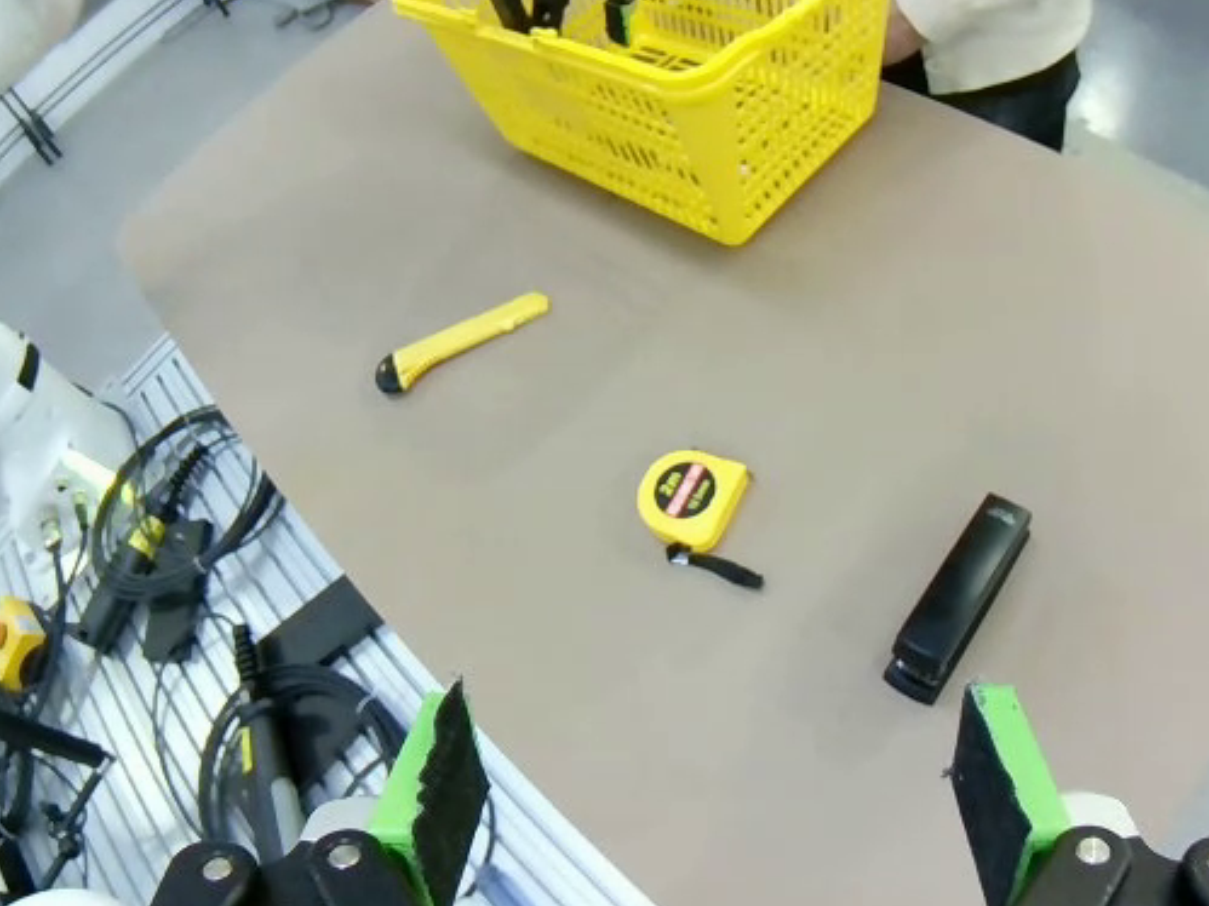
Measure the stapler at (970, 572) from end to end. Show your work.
True size ≈ 12.1 cm
Edges: (901, 694), (1011, 502)
Size in the image = sqrt((1011 - 901)^2 + (694 - 502)^2) = 221 px
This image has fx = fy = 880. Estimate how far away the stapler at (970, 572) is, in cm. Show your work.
Depth = focal length * true size / size in the image = 880 * 12.1 / 221 = 48.2 cm
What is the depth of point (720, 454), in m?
0.564
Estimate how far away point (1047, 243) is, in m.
0.597
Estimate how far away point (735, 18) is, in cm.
72.3
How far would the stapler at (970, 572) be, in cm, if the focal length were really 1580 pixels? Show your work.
Depth = focal length * true size / size in the image = 1580 * 12.1 / 221 = 86.5 cm
